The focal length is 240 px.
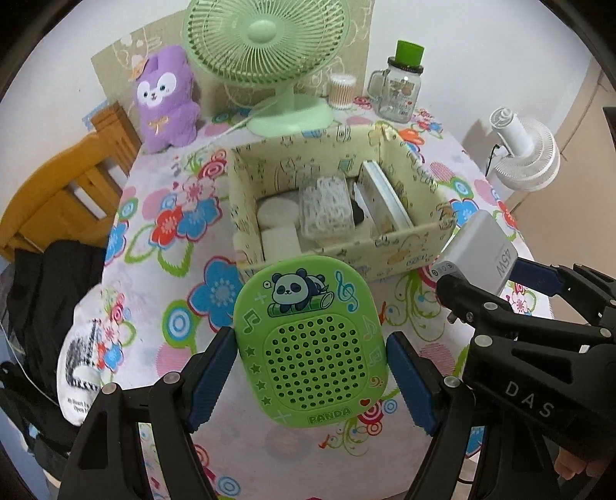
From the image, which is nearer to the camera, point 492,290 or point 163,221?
point 492,290

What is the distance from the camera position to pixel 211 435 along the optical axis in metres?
0.19

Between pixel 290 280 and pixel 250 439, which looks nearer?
pixel 290 280

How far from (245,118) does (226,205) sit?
25.3cm

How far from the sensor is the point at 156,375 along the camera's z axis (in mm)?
215

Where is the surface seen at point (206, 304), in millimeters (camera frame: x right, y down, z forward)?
(-120, 41, 253)

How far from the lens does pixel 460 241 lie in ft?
0.39

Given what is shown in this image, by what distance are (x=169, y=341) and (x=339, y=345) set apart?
8.77 inches

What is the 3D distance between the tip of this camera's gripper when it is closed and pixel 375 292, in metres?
0.15

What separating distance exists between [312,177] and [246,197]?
0.10m

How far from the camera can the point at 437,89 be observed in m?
0.45

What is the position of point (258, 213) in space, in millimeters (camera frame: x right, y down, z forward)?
(-62, -66, 273)

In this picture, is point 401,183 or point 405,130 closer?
point 401,183

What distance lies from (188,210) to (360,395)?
328mm

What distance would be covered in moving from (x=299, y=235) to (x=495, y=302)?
21.4cm

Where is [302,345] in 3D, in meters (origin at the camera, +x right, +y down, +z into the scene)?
(-0.004, 0.038, 0.111)

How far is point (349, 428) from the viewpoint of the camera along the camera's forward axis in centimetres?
19.9

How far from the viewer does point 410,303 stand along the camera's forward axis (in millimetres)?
254

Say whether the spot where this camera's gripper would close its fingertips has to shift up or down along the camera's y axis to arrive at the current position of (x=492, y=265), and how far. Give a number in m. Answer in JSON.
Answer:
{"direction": "up", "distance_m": 0.037}

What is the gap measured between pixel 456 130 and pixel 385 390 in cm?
83.0

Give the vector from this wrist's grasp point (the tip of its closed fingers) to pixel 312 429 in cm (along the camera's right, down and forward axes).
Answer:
(0.2, 12.8, 6.9)

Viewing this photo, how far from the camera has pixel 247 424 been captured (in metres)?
0.20

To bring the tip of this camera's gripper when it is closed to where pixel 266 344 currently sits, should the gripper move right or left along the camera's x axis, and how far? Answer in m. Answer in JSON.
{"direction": "left", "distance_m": 0.022}

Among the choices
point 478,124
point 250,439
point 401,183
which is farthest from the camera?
point 478,124

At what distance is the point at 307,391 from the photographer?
0.11 m

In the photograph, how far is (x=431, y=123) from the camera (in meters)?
0.42

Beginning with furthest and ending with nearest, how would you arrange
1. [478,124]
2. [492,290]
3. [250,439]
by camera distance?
[478,124] → [250,439] → [492,290]
